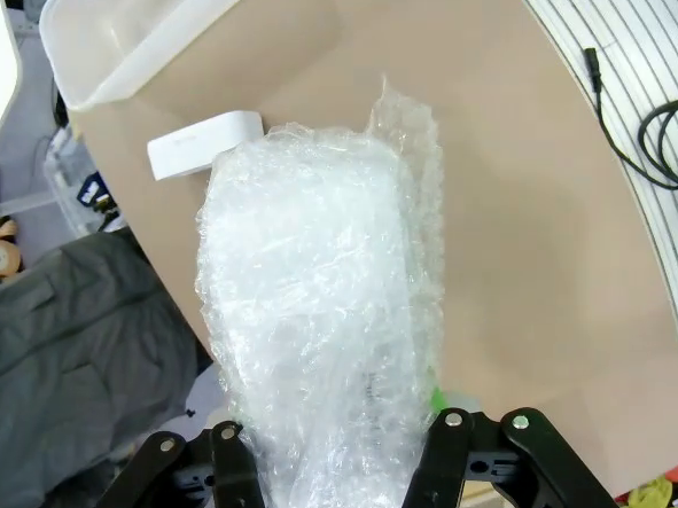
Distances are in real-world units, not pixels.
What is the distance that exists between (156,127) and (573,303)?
57.9cm

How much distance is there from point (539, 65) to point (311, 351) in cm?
42.3

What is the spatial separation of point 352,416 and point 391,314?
0.027 metres

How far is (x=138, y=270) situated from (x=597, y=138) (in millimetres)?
714

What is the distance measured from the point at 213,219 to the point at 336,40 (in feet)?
1.333

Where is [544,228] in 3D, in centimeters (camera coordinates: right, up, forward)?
(22.7, 2.8, 42.2)

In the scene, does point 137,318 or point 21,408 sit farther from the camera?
point 137,318

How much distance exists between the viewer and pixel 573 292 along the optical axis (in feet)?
1.408

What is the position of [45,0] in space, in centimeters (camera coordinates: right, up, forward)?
(-104.2, 90.4, 101.0)

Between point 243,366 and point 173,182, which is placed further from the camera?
point 173,182

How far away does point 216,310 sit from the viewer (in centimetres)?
9.7

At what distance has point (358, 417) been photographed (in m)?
0.096

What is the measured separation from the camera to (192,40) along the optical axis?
0.465m

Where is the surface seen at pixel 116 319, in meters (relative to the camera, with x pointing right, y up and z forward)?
(-0.351, -0.103, 0.588)

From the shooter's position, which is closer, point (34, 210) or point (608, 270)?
point (608, 270)

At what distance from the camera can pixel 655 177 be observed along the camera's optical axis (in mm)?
468

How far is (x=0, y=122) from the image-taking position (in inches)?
24.76

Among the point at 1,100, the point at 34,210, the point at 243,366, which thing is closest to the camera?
the point at 243,366

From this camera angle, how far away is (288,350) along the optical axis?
9.5 cm

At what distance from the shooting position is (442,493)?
2.93 inches

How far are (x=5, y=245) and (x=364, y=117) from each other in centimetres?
234.8

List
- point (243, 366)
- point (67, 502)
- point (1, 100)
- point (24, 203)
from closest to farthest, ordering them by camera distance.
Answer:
1. point (243, 366)
2. point (67, 502)
3. point (1, 100)
4. point (24, 203)

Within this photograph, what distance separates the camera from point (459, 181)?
0.435 m
